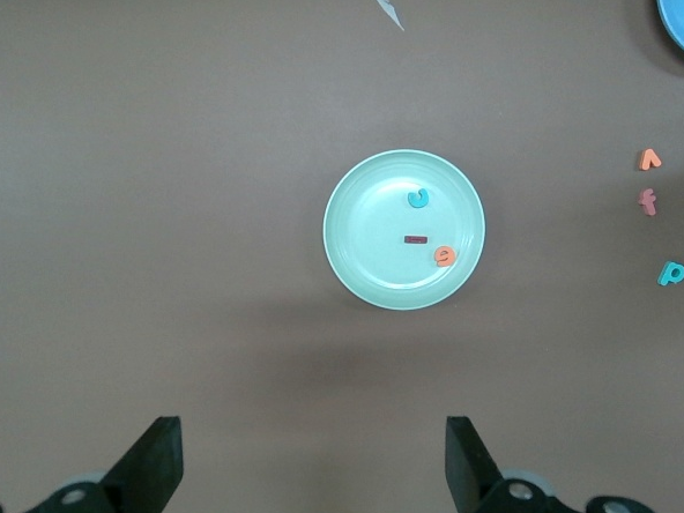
How far off is point (19, 158) from whoever took this picture (mm)? Number only.

581

What's the straight distance from point (335, 281) over to point (483, 325) (mm)? Number only.

202

what is distance of point (199, 16) to the camera
[mm] Number only.

548

